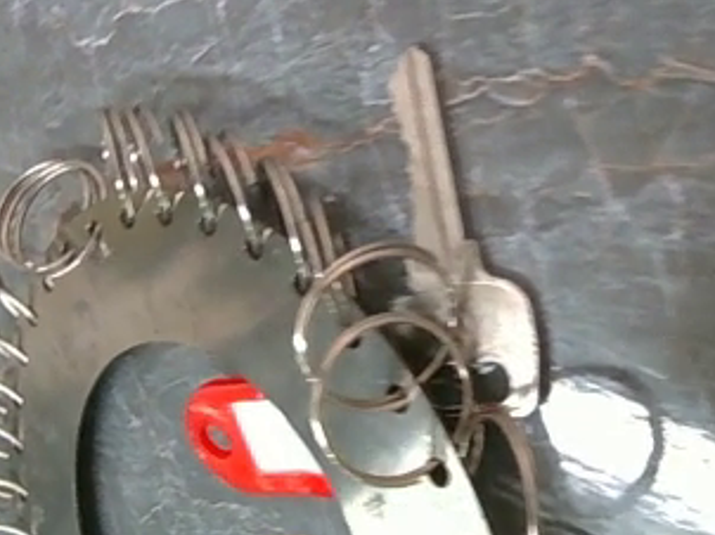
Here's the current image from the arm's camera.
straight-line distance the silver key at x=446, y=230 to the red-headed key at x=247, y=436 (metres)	0.054
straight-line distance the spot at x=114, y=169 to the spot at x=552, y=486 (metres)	0.101
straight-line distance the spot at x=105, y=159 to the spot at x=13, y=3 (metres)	0.044
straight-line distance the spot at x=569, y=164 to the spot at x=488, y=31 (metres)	0.021
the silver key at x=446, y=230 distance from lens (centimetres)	13.1
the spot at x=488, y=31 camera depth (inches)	4.8
